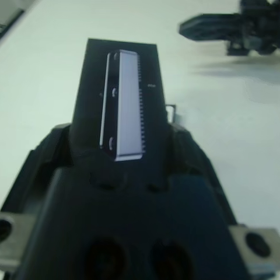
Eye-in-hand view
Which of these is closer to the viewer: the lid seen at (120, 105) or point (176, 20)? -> The closer one is the lid seen at (120, 105).
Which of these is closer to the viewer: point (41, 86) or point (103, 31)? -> The closer one is point (41, 86).
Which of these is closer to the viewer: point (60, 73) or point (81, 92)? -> The closer one is point (81, 92).
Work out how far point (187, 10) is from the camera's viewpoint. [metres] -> Around 0.407 m.
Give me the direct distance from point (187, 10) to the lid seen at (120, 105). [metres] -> It's about 0.429 m.
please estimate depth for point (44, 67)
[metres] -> Close to 0.409 m.
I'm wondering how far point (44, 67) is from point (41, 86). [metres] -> Approximately 0.068 m.
